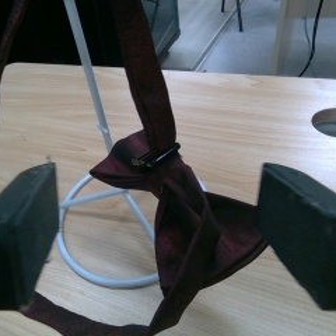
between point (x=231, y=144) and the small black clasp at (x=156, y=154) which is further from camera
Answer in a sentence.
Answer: Between the small black clasp at (x=156, y=154) and point (x=231, y=144), the one that lies farther from the camera is point (x=231, y=144).
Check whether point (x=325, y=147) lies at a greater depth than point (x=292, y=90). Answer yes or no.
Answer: No
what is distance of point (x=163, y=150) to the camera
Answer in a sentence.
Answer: Point (x=163, y=150) appears at a camera distance of 5.3 in.
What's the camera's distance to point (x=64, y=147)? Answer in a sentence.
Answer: The scene depth at point (x=64, y=147) is 13.6 in.
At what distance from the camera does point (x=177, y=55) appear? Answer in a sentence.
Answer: Point (x=177, y=55) is at a depth of 76.7 in.
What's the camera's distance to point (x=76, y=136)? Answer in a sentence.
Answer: Relative to the camera, point (x=76, y=136) sits at a depth of 14.1 in.
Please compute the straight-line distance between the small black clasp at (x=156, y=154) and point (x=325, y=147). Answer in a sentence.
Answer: The direct distance between the small black clasp at (x=156, y=154) and point (x=325, y=147) works out to 8.7 in.
